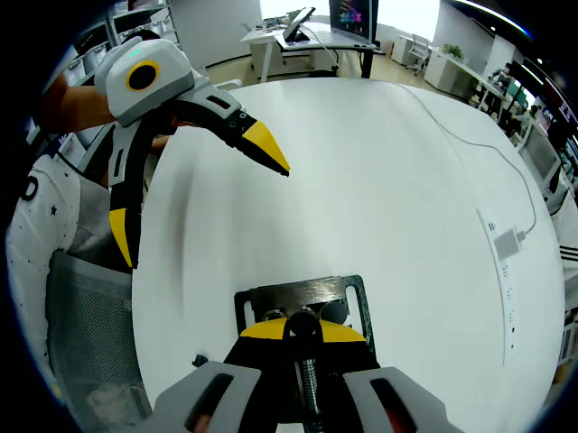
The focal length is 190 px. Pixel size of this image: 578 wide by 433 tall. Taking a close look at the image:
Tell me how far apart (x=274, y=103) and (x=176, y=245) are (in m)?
0.334

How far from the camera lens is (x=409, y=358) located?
153 mm

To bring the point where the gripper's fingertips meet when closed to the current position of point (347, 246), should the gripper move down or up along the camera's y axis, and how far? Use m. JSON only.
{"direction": "up", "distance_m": 0.041}

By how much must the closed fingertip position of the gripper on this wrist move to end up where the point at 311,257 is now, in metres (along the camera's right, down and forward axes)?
(0.010, -0.030, 0.083)

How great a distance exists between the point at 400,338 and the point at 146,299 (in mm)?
326

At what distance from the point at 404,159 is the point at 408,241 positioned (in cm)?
14.5

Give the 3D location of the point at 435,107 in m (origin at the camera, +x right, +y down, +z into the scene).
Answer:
(0.388, -0.340, 0.353)

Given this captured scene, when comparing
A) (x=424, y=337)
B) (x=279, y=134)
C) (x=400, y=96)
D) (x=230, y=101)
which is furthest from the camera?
(x=400, y=96)

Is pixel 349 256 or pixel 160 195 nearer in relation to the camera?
pixel 349 256

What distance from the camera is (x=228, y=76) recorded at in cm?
200.3

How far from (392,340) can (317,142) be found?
0.295 m

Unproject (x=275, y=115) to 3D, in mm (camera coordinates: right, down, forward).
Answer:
(-44, -216, 320)

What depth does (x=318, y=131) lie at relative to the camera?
11.57 inches

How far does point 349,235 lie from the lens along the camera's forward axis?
0.712 ft

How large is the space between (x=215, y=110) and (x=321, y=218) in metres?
0.164

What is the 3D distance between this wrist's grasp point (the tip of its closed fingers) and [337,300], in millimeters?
37

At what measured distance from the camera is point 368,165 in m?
0.259

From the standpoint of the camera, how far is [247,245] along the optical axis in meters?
0.218

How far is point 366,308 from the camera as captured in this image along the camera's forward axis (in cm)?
17.9

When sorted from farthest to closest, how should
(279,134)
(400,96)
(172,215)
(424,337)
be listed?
(400,96)
(279,134)
(172,215)
(424,337)

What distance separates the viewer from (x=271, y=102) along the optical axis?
34.5cm

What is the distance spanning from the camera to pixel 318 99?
1.123ft

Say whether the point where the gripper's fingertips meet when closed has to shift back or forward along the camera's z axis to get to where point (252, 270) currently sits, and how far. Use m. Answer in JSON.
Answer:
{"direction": "forward", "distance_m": 0.080}

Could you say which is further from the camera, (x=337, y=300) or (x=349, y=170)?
(x=349, y=170)

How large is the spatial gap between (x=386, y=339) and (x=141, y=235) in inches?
14.54

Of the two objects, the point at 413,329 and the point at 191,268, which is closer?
the point at 413,329

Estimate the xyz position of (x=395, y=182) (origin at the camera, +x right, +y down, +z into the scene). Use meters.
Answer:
(0.140, -0.066, 0.246)
